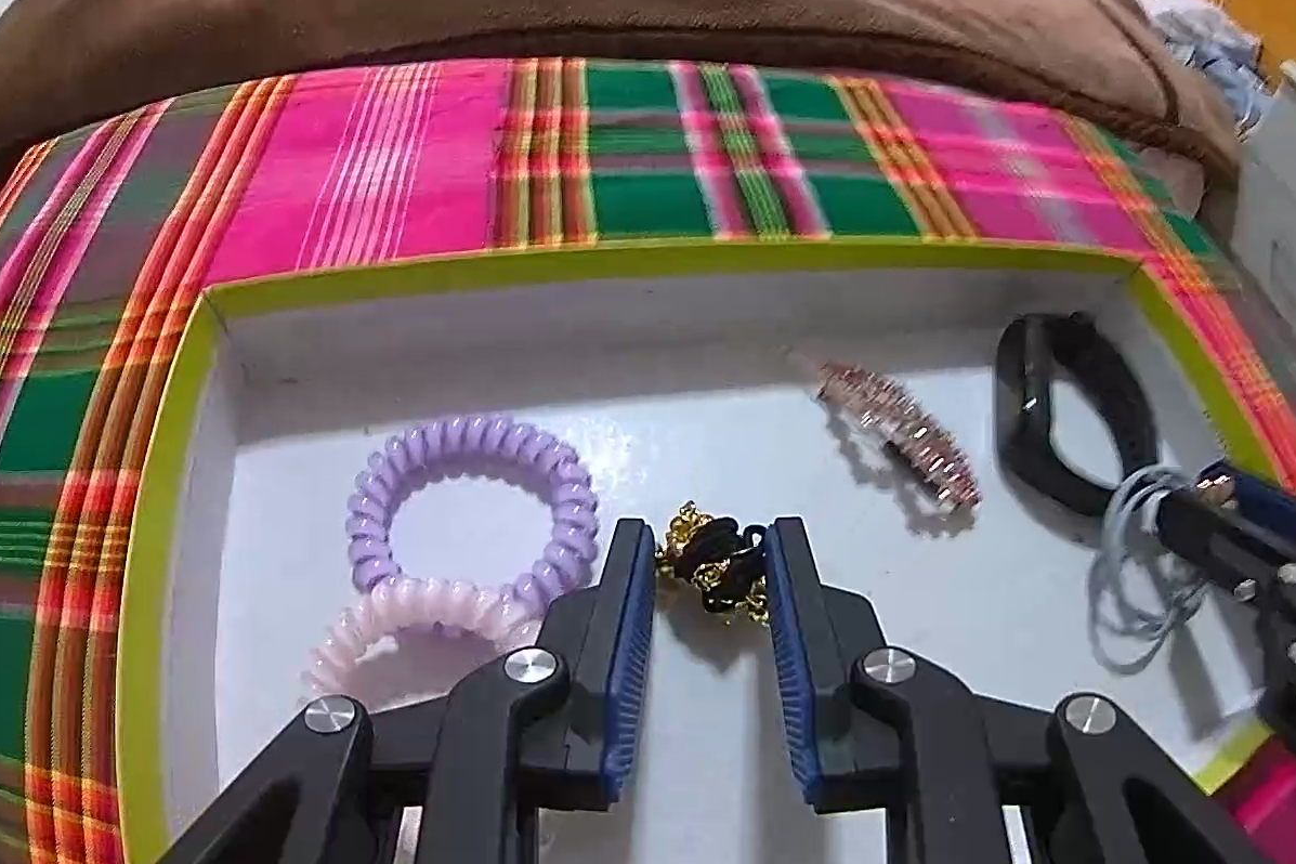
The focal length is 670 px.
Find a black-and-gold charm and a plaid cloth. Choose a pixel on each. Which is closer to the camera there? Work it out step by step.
Black-and-gold charm: at (707, 553), depth ≈ 12.5 cm
Plaid cloth: at (244, 177), depth ≈ 18.8 cm
Comparison: 12.5 < 18.8
Closer to the camera: black-and-gold charm
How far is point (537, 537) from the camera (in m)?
0.13
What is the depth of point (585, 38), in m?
0.49
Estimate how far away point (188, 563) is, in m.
0.10
